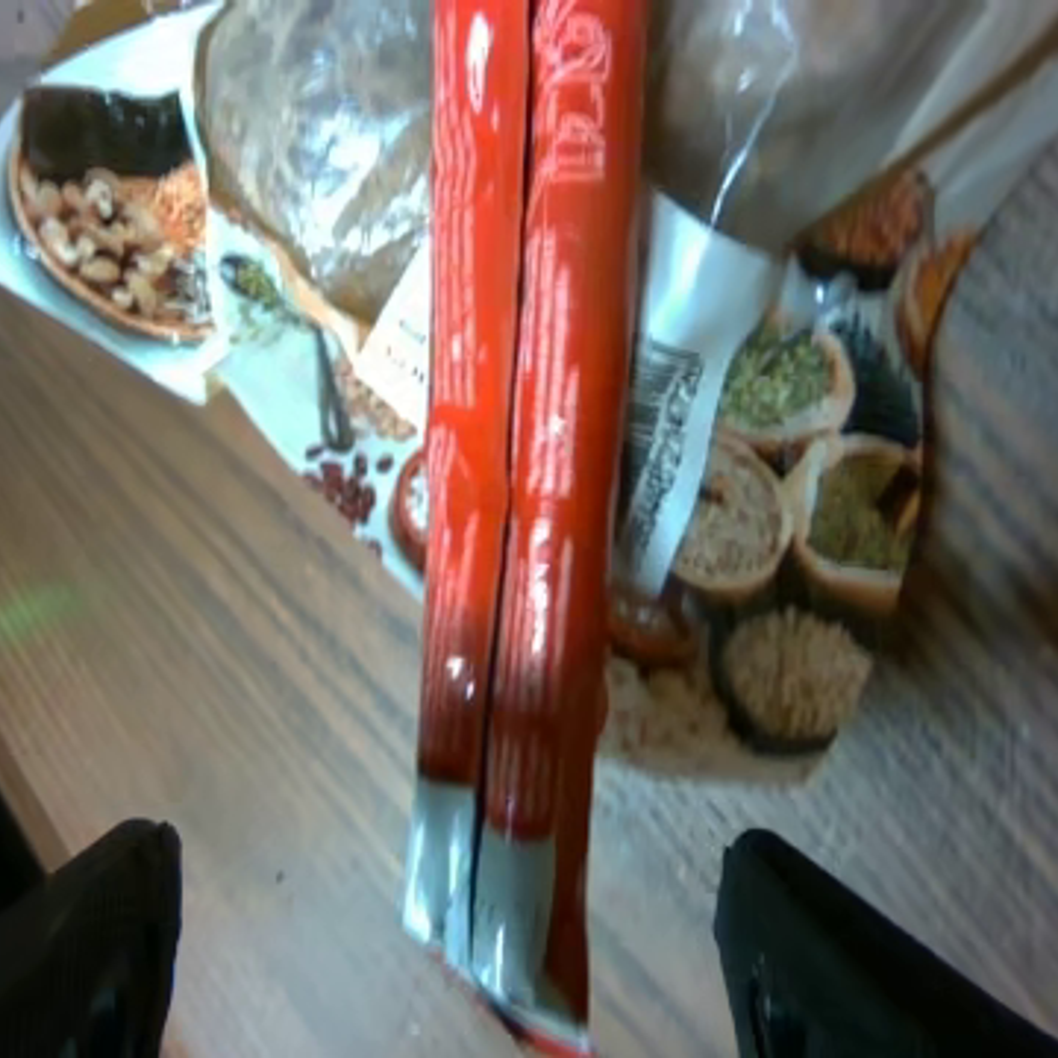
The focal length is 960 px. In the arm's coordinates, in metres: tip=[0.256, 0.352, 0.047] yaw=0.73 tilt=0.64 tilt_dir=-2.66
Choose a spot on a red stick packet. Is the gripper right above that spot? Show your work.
Red stick packet: pixel (509, 442)
Spot straight below the gripper: (454, 875)
Error right in the picture ≈ 0.000 m
Error up in the picture ≈ 0.043 m
Picture right, in the arm's axes = (cos(yaw), sin(yaw)) = (cos(0.73), sin(0.73)) = (0.745, 0.667)
Picture up, in the arm's axes = (-sin(yaw), cos(yaw)) = (-0.667, 0.745)
Move = error right * picture right + error up * picture up = 0.000 * (0.745, 0.667) + 0.043 * (-0.667, 0.745) = (-0.029, 0.032) m
New position = tip + move = (0.256, 0.352) + (-0.029, 0.032) = (0.227, 0.384) m
Length of the move = sqrt((-0.029)^2 + 0.032^2) = 0.043 m
Lined up (within 0.02 m)? 0.043 >= 0.02, so no
